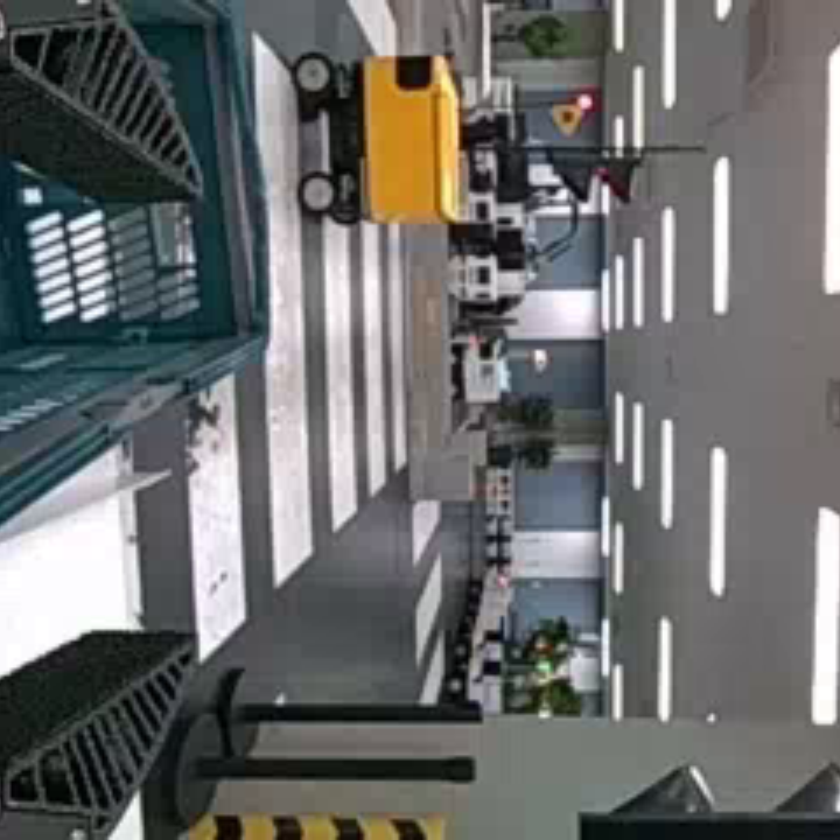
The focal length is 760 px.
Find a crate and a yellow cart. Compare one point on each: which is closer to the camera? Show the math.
Crate: pixel (57, 306), depth ≈ 46.5 cm
Yellow cart: pixel (383, 96), depth ≈ 341.0 cm
Compare the depths: 46.5 < 341.0
Closer to the camera: crate
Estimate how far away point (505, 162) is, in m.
9.578
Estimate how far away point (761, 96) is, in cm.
521.9
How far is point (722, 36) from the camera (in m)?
6.082
